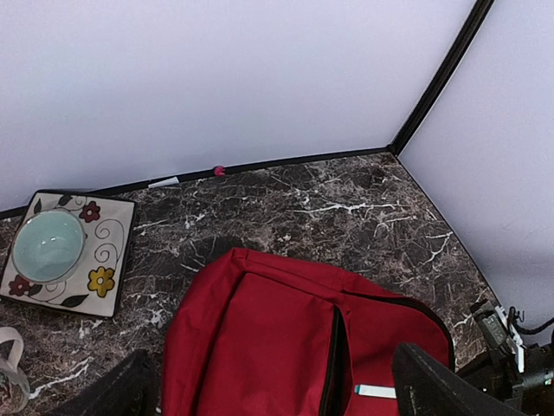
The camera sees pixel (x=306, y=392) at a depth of 0.309 metres.
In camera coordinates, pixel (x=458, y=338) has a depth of 0.478 metres.
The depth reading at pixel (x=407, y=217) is 0.654 metres.
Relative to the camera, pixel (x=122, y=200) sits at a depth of 0.468 metres.
